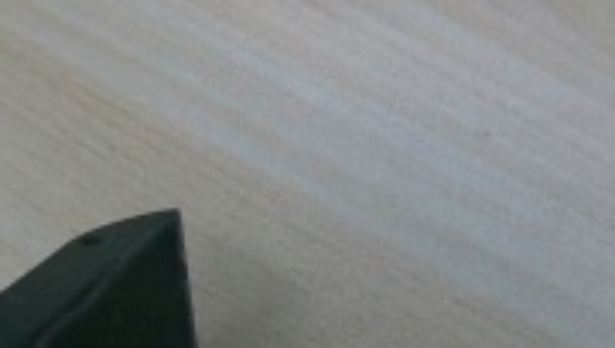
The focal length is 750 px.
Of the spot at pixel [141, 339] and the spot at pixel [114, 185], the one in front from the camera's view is the spot at pixel [141, 339].
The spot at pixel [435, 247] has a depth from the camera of 10.5 centimetres.
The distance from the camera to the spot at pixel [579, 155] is 10.7 centimetres.
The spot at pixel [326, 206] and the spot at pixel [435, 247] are 1.8 centimetres apart.
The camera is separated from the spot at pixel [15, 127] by 12.9 centimetres.
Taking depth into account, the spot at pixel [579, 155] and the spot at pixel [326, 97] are 4.1 centimetres apart.
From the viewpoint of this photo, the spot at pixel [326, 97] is 12.1 centimetres away.
